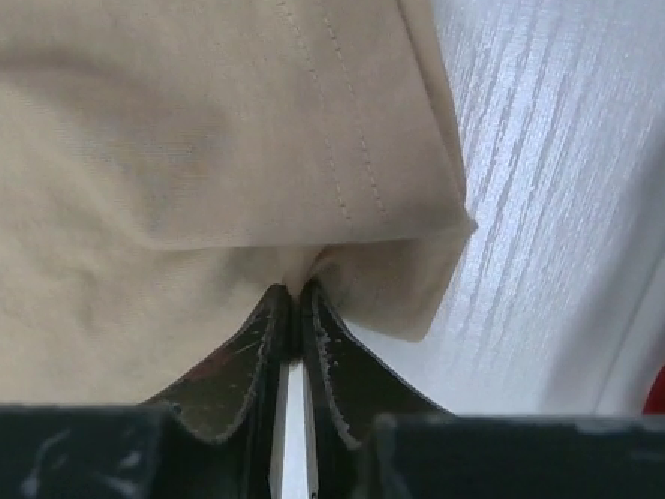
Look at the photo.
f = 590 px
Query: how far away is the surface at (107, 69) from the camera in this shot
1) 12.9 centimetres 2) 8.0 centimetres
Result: 1
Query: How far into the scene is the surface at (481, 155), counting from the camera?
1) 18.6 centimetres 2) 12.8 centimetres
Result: 2
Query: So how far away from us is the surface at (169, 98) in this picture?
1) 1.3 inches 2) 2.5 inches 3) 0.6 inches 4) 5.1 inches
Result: 4
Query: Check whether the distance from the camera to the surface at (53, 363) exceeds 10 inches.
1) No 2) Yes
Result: 1
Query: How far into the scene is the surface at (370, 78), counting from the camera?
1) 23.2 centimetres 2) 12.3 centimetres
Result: 2
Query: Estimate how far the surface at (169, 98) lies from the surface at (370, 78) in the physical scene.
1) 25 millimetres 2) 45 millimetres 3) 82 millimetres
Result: 2
